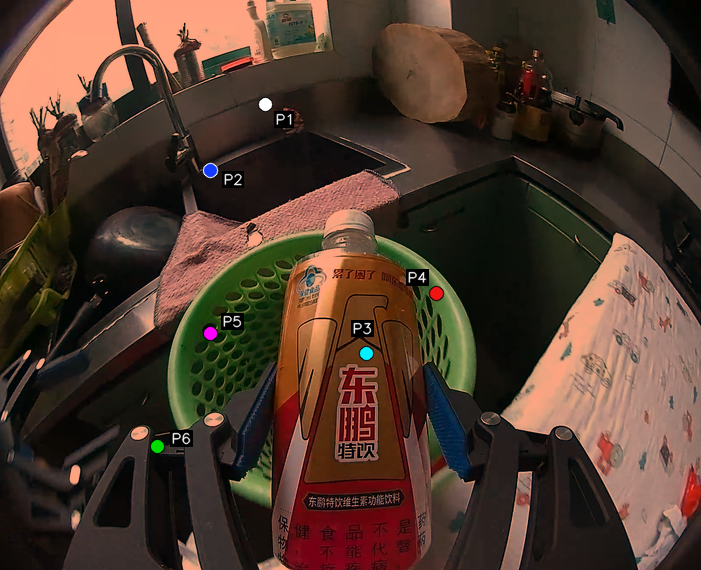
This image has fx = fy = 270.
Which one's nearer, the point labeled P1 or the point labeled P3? point labeled P3
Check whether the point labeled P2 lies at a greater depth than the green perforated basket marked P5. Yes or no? yes
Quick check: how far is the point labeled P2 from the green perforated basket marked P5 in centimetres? 48.6
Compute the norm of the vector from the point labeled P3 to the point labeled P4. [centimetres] 16.2
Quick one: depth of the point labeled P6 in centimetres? 6.0
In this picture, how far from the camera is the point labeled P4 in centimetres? 23.9
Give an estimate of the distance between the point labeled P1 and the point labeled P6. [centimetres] 77.8
